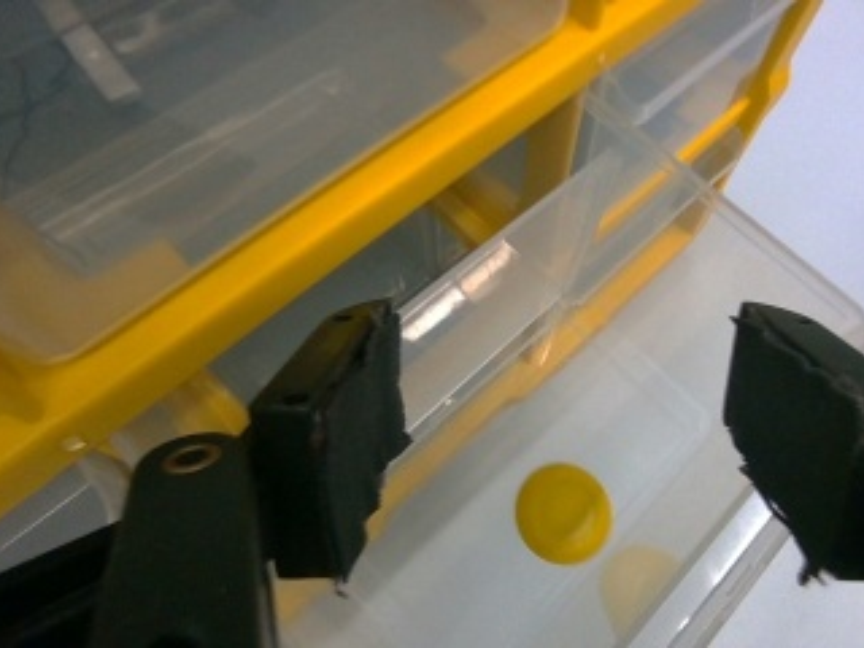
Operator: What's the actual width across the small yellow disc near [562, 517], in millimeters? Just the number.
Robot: 27
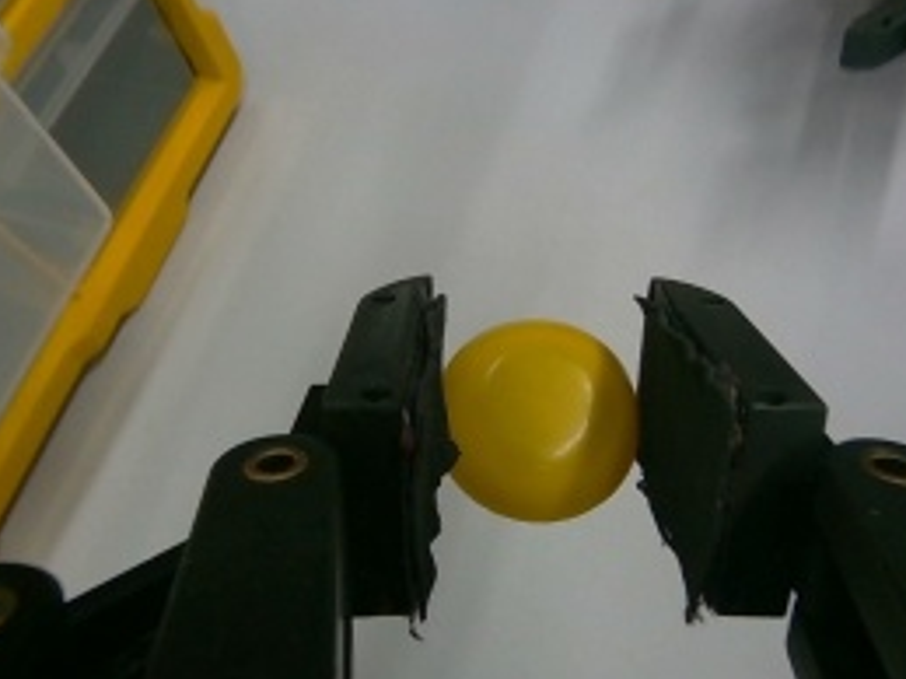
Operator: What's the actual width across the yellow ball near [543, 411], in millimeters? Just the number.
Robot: 22
